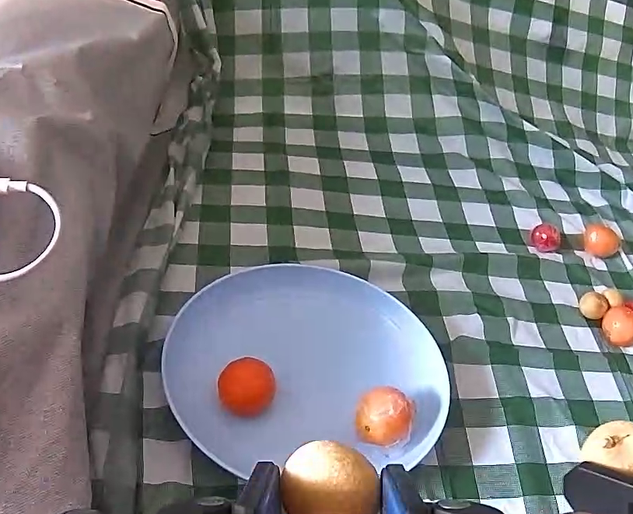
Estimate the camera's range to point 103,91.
42.3 centimetres
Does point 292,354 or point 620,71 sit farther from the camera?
point 620,71
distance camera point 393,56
69.0 centimetres
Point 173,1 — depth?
61.0 centimetres
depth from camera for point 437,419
37.0 centimetres
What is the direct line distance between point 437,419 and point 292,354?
11.3 centimetres
